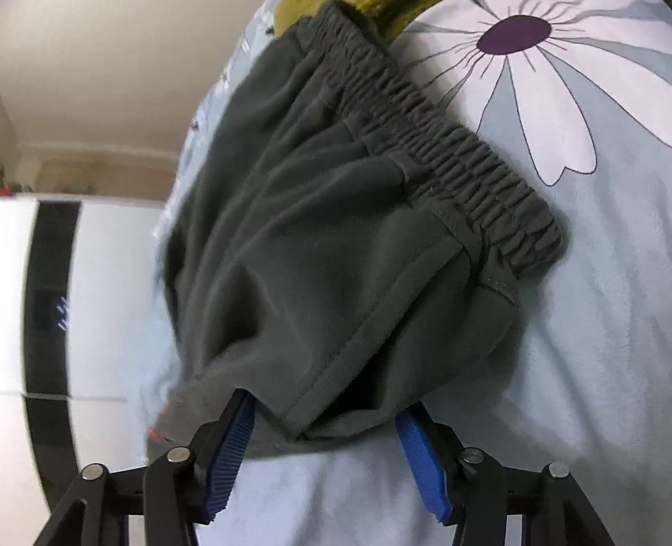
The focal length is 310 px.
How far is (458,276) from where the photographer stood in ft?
0.32

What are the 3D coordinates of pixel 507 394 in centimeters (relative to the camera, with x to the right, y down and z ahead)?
(7.0, 4.6, 10.4)

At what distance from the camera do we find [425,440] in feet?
0.27

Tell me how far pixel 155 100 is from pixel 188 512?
8.765 feet

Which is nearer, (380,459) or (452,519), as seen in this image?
(452,519)

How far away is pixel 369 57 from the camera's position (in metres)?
0.13

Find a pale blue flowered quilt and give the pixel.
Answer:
(590, 311)

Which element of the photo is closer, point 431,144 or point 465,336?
point 465,336

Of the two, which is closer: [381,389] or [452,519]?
[452,519]

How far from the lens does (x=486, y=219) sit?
103 millimetres

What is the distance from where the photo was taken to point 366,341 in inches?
3.78

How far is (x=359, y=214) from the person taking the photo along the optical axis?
117 mm

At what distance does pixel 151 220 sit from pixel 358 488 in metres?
1.63

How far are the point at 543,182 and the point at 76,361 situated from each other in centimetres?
166.1

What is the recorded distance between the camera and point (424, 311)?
9.4 cm

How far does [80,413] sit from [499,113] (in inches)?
67.19

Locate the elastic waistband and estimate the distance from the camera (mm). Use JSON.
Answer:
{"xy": [441, 145], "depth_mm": 115}

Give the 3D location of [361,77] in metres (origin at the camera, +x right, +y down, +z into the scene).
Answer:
(0.014, -0.100, 0.133)

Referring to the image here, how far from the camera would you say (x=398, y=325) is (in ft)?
0.32
